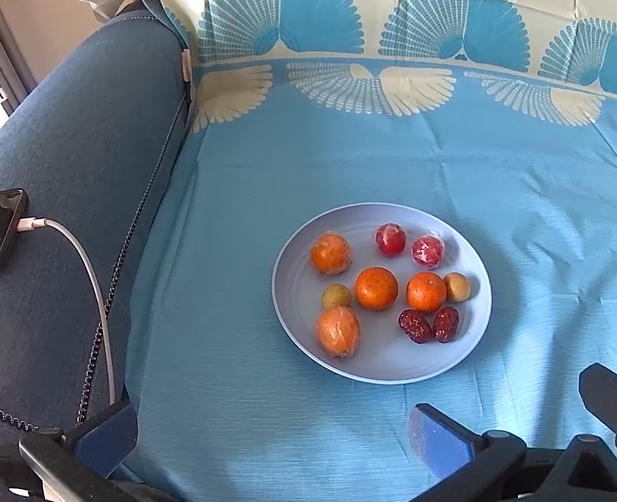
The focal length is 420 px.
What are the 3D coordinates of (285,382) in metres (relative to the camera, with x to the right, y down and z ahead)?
(-0.018, 0.105, 0.322)

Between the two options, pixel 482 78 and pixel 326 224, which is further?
pixel 482 78

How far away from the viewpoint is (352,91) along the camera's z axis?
611 millimetres

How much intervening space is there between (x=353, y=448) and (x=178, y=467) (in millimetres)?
135

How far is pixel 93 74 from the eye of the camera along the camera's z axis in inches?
17.02

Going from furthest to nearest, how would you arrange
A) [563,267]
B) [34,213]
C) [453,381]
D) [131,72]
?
[131,72] > [563,267] > [453,381] > [34,213]

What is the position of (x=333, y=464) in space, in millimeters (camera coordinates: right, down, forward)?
(21, 158, 282)

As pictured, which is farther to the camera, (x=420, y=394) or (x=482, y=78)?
(x=482, y=78)

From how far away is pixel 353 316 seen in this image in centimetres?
33.6

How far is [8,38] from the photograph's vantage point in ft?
2.302

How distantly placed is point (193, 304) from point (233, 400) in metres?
0.100

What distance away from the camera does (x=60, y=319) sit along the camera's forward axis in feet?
0.874

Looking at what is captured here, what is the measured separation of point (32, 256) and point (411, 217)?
1.127 feet

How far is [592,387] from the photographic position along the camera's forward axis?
0.391 feet

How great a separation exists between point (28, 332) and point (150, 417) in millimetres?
118

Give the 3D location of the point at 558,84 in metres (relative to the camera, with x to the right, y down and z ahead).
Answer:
(0.460, -0.319, 0.624)

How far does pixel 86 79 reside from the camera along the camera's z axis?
0.422 metres

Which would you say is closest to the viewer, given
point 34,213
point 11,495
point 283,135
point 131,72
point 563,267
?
point 11,495

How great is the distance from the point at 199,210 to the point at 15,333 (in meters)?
0.257

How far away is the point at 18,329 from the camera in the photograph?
23.0cm

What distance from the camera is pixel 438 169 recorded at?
49.3 cm

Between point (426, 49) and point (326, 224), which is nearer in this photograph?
point (326, 224)

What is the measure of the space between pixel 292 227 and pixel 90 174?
0.689 ft
